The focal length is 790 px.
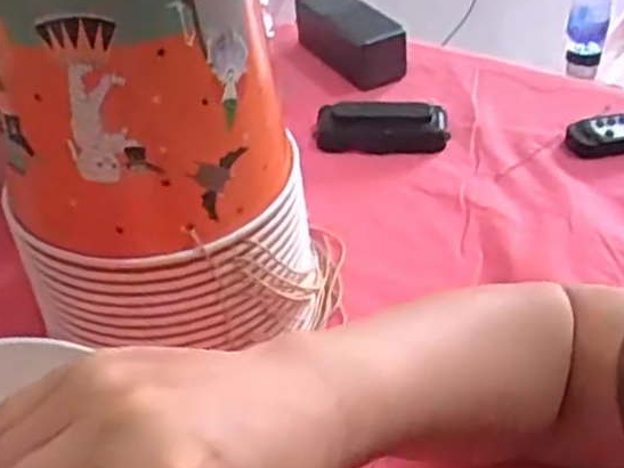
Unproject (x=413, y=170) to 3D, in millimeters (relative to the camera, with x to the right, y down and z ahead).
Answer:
(81, -51, 631)

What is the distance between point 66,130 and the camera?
352mm

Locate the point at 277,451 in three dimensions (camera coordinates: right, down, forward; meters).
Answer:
(-0.009, 0.060, 0.220)

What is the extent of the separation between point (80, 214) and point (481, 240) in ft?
0.946

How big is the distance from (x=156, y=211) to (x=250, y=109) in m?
0.067

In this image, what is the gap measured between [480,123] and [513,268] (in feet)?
0.608

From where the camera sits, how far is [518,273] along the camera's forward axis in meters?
0.530

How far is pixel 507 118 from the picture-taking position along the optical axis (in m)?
0.671

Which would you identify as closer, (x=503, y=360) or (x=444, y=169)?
(x=503, y=360)

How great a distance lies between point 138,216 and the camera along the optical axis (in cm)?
37.5

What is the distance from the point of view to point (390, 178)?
623 mm

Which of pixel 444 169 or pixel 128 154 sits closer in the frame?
pixel 128 154

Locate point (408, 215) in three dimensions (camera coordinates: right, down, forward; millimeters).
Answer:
(72, -14, 586)

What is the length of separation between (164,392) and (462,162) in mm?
473

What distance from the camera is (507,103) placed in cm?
69.5

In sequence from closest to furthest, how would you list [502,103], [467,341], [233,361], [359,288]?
[233,361] → [467,341] → [359,288] → [502,103]

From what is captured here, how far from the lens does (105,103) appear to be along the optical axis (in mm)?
343

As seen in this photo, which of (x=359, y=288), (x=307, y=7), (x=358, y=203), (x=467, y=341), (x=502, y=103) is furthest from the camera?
(x=307, y=7)

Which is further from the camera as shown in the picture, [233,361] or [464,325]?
[464,325]

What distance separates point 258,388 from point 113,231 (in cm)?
16.4

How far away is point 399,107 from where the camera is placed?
2.149ft

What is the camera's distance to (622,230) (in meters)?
0.542
